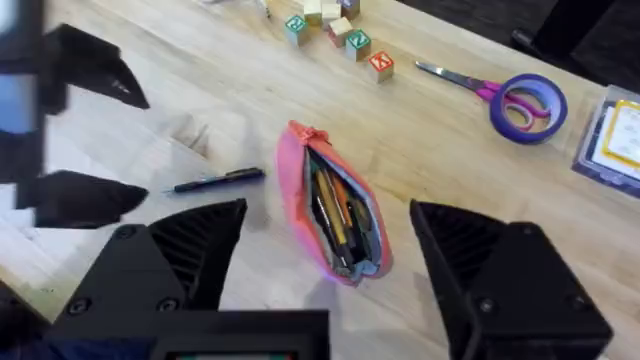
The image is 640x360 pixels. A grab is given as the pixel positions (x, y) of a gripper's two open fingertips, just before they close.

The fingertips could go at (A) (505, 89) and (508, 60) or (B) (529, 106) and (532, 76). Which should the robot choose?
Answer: B

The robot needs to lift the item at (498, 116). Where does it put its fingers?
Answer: [[495, 74], [516, 114]]

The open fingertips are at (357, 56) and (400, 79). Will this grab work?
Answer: No

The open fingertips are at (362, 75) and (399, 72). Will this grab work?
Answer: Yes

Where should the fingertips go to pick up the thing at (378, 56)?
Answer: [[362, 82], [397, 60]]

